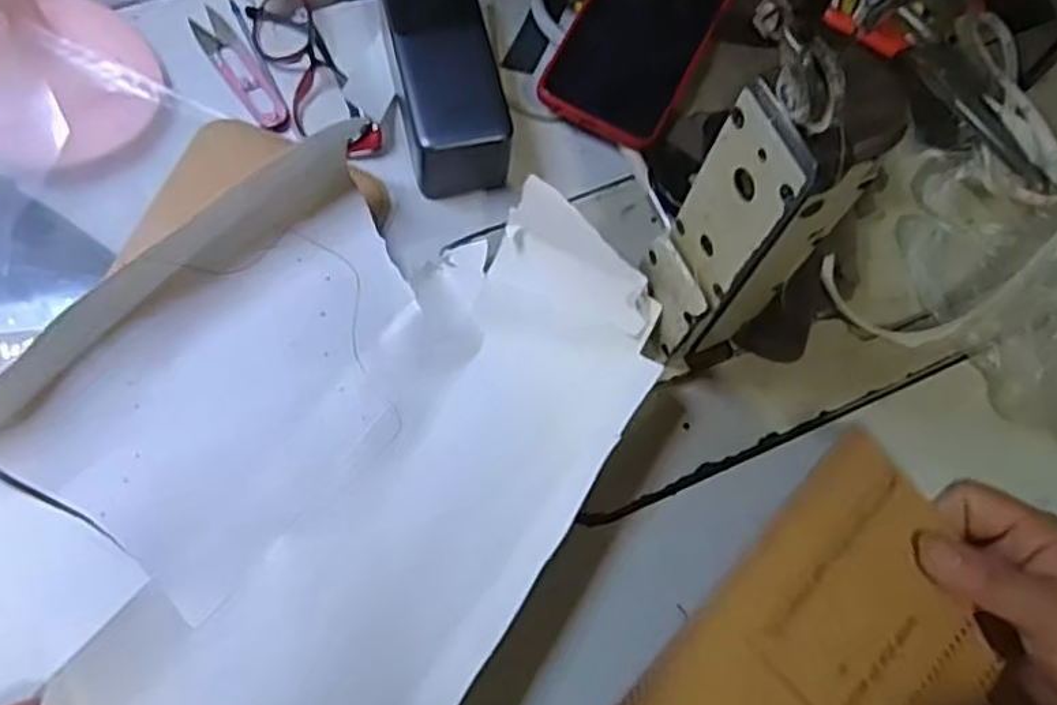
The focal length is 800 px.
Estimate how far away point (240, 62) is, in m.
0.48
